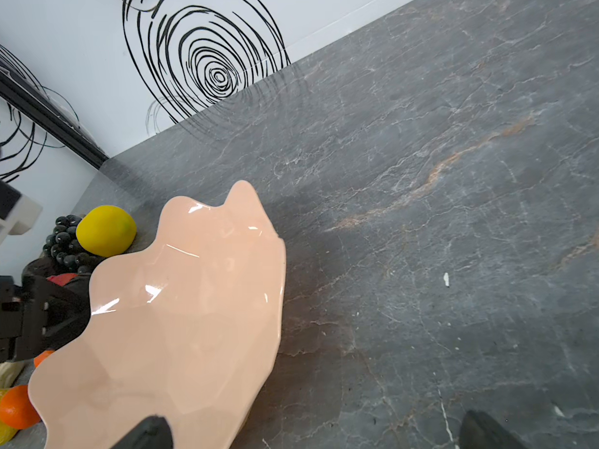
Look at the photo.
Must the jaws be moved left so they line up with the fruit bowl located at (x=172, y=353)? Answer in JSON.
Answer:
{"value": true}
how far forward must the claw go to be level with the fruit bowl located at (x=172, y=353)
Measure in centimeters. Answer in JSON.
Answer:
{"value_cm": 15.4}
